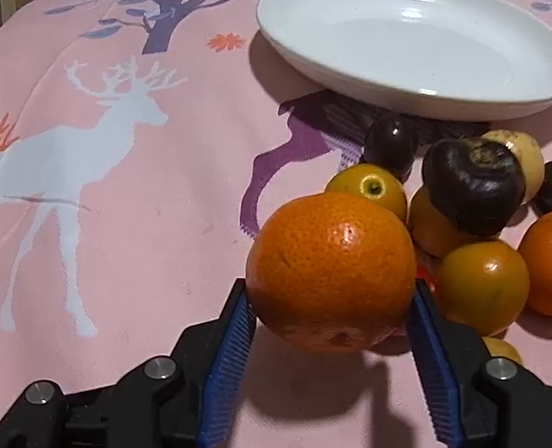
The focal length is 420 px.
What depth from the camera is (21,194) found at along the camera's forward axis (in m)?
0.207

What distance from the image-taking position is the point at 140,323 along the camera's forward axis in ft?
0.517

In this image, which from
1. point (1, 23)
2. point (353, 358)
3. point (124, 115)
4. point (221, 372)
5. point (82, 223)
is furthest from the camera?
point (1, 23)

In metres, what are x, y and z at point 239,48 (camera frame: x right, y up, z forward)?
(-0.032, 0.139, 0.308)

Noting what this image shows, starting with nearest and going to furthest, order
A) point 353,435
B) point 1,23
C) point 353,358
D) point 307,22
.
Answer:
point 353,435
point 353,358
point 307,22
point 1,23

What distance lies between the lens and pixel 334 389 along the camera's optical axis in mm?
140

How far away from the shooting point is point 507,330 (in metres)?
0.148

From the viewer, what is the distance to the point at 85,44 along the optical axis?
0.334 m

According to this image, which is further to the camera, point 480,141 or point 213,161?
point 213,161

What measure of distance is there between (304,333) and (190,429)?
4.2 cm

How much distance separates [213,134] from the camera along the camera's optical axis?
23.9cm

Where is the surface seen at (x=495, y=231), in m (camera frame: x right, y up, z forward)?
(0.083, -0.004, 0.141)

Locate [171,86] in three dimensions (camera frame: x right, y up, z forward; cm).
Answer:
(-7.6, 9.6, 27.8)

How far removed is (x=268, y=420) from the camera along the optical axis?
13.4cm

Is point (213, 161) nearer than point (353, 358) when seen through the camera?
No

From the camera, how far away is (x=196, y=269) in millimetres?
177

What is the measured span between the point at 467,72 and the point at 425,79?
42mm

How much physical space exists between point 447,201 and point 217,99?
0.174 metres

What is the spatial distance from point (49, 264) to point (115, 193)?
0.176 feet

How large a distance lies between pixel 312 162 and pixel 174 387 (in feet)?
0.532

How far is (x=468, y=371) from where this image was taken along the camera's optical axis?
0.244ft

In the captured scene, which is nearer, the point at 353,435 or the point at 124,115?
the point at 353,435

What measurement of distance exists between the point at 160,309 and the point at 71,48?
29.2cm
